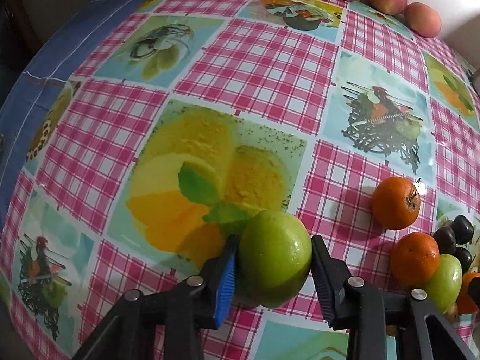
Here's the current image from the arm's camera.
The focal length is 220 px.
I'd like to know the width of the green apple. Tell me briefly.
Close to 0.035 m.
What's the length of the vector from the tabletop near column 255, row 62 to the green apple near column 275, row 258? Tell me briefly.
Close to 0.158 m.
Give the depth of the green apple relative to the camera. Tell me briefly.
It's 0.091 m away.
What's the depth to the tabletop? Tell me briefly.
It's 0.167 m away.
